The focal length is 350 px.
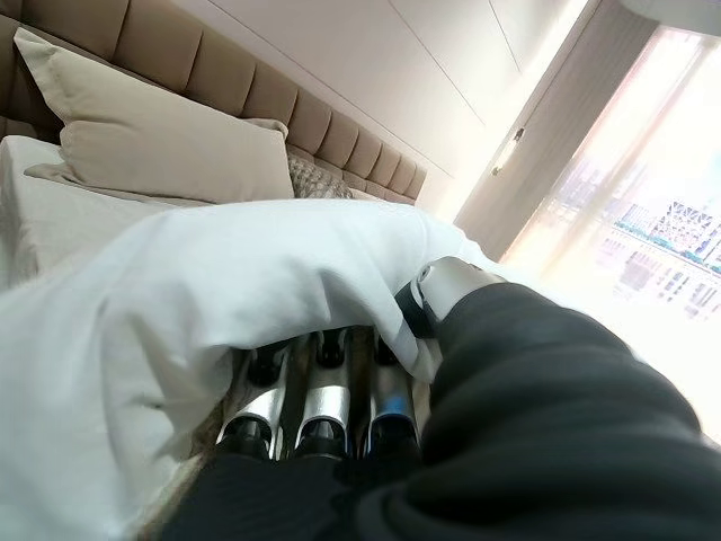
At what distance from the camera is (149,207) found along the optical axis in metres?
0.75

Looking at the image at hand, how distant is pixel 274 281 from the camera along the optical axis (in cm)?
9.8

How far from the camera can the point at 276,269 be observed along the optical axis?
0.10 m

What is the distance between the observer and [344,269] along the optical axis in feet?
0.34

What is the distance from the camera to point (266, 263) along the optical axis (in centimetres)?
10.0

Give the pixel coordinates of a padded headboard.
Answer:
[227, 68]

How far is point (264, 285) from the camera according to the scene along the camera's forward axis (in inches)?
3.82

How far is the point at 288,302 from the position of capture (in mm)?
98

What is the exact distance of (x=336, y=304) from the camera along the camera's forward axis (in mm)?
105

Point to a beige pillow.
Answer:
[158, 141]
